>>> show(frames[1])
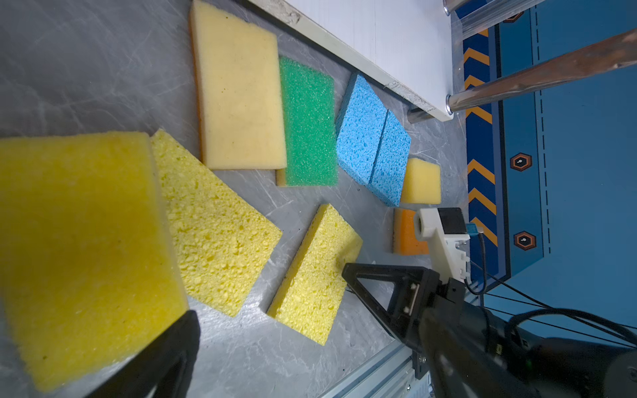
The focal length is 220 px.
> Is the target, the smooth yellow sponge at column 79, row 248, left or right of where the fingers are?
left
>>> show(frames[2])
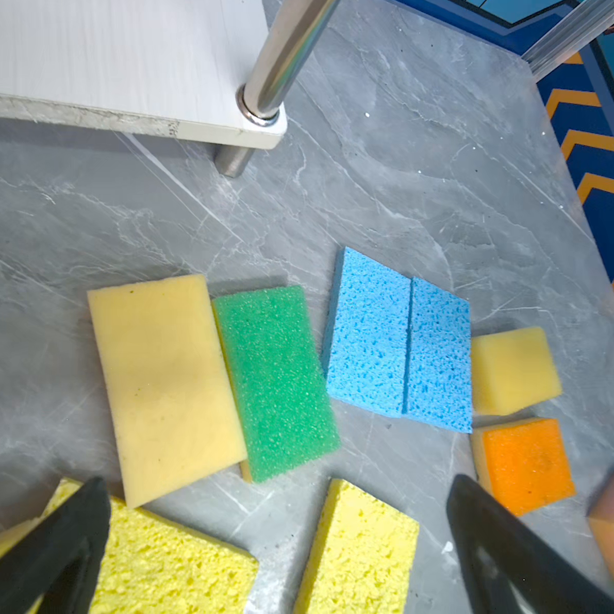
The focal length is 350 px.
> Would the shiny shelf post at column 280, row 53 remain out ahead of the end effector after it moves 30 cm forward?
no
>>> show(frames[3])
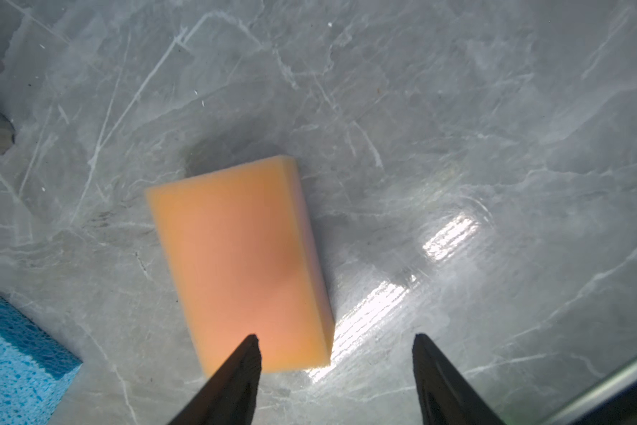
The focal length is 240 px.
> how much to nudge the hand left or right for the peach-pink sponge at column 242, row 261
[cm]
left: 4.4
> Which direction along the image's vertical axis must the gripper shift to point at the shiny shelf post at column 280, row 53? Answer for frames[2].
up
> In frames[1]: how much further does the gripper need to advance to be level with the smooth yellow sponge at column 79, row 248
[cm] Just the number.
2.6
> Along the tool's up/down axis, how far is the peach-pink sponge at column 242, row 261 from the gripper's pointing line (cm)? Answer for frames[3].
up: 1.4
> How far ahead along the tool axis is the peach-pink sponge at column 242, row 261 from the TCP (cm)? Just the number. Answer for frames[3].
3.3
